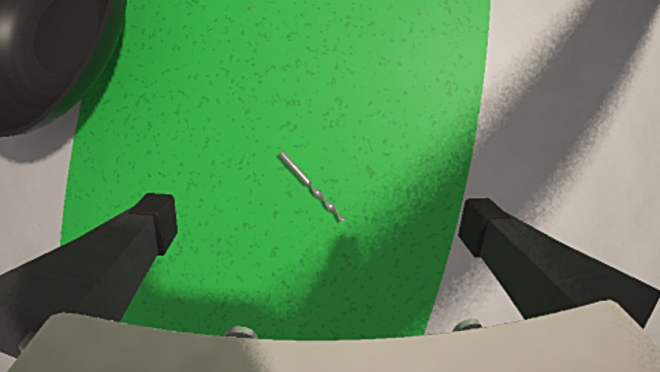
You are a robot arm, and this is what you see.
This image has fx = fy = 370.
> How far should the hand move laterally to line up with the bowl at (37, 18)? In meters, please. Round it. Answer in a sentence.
The lateral offset of the bowl at (37, 18) from the gripper fingertips is 0.22 meters left.
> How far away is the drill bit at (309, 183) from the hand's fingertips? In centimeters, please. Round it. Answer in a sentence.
Right now, the drill bit at (309, 183) is 9 centimeters from the gripper tips.
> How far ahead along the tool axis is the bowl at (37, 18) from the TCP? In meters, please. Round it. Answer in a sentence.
Measured along the approach axis, the fingertips are short of the bowl at (37, 18) by 0.15 meters.
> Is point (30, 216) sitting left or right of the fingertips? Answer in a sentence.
The lateral correction needed for point (30, 216) is to the left.
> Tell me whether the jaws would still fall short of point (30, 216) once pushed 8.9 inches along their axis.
No
